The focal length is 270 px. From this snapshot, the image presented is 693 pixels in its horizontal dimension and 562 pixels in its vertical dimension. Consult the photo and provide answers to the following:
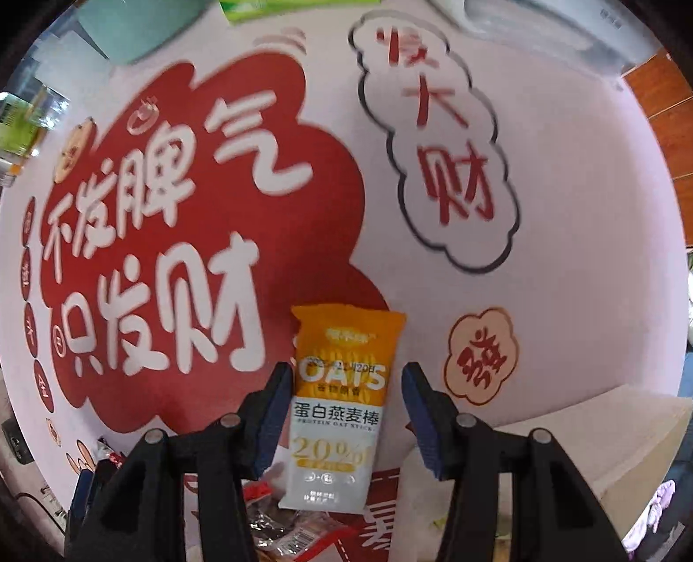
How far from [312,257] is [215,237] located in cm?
5.6

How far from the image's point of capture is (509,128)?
135mm

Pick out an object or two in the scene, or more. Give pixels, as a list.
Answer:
- white tray (601, 430)
- clear crinkly wrapper (284, 532)

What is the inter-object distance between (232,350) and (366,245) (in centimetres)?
9.0

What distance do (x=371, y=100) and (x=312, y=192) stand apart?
0.231ft

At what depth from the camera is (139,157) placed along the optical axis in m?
0.136

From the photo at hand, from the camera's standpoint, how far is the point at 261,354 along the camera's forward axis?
0.437ft

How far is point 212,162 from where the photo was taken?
13.5 cm

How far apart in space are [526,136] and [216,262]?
21.3 centimetres

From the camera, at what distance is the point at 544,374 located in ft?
0.433

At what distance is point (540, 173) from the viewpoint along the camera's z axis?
13.4cm

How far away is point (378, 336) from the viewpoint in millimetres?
117

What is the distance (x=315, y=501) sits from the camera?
0.359ft

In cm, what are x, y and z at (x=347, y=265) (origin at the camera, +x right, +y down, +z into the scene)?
(0.1, -0.8, 13.4)

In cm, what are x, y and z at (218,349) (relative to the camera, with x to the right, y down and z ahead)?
(-7.0, 3.7, 13.3)
